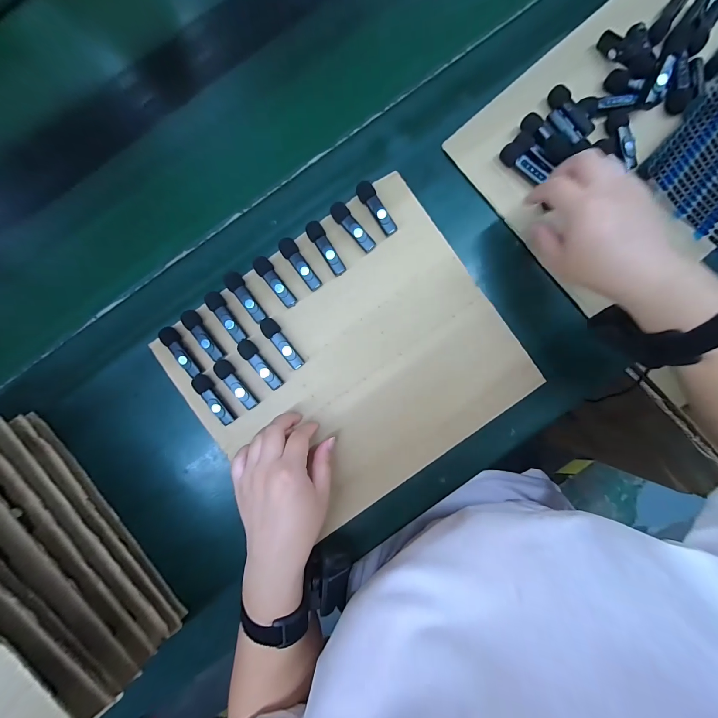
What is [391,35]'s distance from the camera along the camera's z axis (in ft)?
1.193

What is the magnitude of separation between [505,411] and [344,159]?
349mm

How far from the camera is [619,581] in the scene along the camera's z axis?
0.188 meters

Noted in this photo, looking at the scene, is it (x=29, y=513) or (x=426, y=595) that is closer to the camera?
(x=426, y=595)

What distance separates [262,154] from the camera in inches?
14.13

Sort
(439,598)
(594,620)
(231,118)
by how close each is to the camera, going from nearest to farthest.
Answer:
(594,620) → (439,598) → (231,118)

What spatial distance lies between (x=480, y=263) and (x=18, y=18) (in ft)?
2.093

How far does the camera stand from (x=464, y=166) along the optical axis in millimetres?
352

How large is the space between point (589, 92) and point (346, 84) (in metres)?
0.278

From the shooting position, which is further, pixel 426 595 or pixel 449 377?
pixel 449 377

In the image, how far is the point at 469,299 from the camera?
0.353 meters

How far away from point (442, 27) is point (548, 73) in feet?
0.440

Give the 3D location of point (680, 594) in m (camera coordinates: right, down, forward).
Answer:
(0.178, 0.130, 0.169)

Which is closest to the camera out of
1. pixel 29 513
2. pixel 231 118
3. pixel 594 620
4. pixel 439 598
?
pixel 594 620

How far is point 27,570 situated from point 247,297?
31.2 cm

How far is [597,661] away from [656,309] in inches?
9.59

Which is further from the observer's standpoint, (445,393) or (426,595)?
(445,393)

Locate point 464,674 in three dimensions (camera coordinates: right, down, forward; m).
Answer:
(0.067, 0.199, 0.193)

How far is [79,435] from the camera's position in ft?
1.194

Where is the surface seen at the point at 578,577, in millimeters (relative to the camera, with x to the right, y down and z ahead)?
(144, 143, 201)

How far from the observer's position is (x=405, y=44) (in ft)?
1.196

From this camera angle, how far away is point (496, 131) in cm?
34.6

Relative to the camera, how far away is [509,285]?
1.209ft
